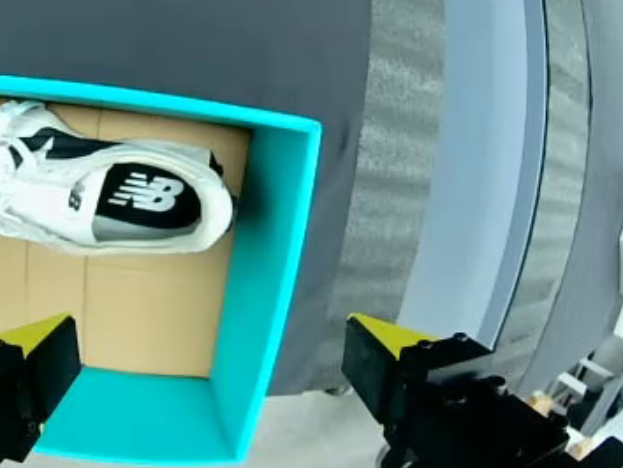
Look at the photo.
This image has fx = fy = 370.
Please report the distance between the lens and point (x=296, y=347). 45.0 centimeters.
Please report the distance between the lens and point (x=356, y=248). 44.5 centimeters.
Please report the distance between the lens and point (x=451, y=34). 77.1 centimeters.
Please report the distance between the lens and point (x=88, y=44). 26.2 centimeters.
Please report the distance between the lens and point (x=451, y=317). 79.9 centimeters.
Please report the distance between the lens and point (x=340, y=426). 167.9 centimeters.
